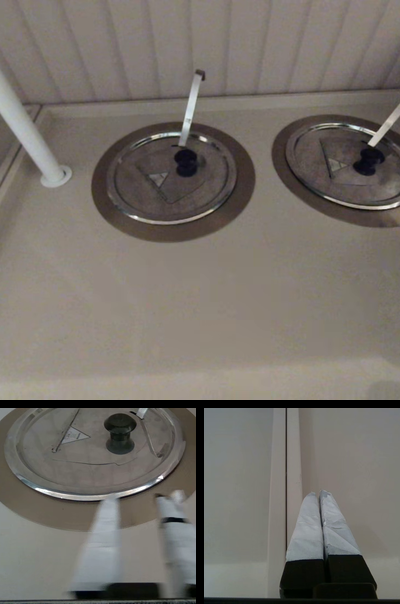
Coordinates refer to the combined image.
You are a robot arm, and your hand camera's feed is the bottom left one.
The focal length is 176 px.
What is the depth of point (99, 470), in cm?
21.4
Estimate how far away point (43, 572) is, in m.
0.148
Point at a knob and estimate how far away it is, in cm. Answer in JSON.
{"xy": [120, 433], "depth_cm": 22.6}
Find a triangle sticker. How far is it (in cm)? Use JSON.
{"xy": [73, 435], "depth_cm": 25.1}
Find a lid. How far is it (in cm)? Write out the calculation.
Location: (89, 468)
Edges: (4, 454), (182, 454)
Apparent size = 182 - 4 = 178 px
True size ≈ 22.9 cm
Depth = focal length · true size / apparent size = 176 · 22.9 / 178 = 22.6 cm
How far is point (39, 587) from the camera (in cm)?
14.1
